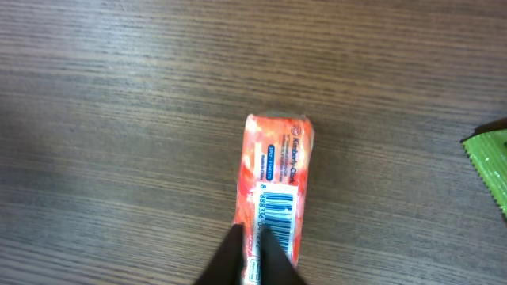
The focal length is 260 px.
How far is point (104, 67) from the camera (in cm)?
15.5
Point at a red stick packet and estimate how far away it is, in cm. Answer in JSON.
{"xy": [279, 135], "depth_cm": 9.6}
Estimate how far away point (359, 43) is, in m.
0.137
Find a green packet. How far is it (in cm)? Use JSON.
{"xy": [485, 146], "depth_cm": 13.3}
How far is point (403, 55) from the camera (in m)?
0.135
